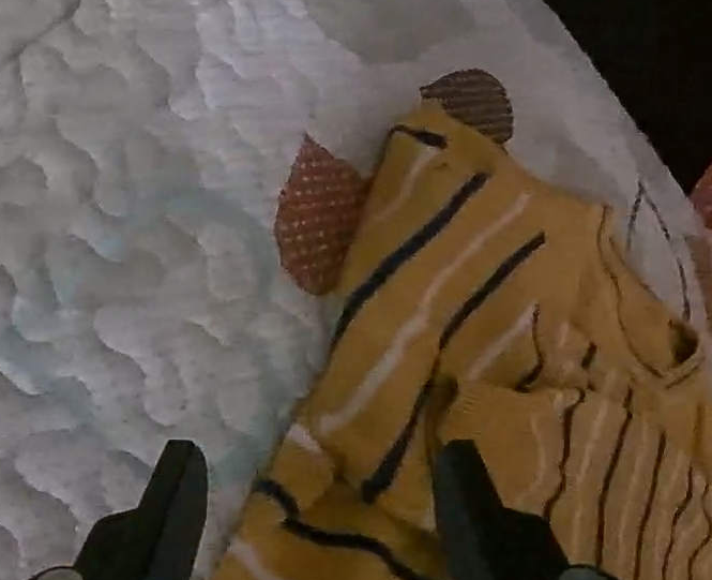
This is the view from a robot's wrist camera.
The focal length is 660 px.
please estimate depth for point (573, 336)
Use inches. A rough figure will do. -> 12
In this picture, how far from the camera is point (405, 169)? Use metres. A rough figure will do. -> 0.25
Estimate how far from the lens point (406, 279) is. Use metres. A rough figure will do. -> 0.23
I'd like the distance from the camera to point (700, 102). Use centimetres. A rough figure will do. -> 49
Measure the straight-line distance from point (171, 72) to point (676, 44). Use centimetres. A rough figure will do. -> 42
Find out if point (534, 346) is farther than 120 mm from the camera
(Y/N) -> Y.
